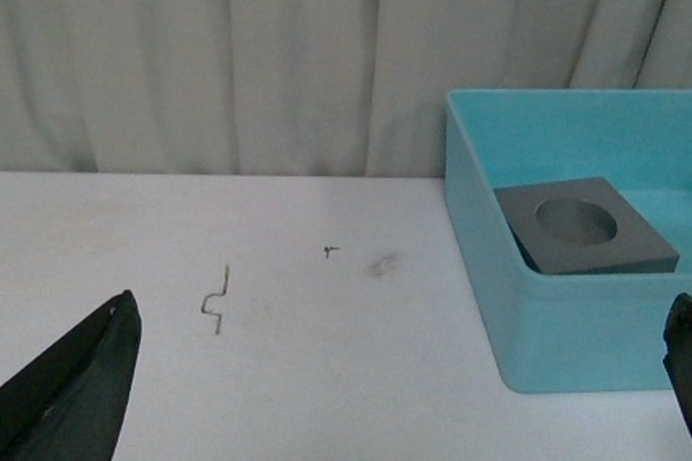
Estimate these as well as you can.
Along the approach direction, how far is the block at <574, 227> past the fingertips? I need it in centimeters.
26.9 cm.

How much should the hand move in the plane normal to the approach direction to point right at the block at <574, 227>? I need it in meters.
0.152 m to the right; 0.179 m down.

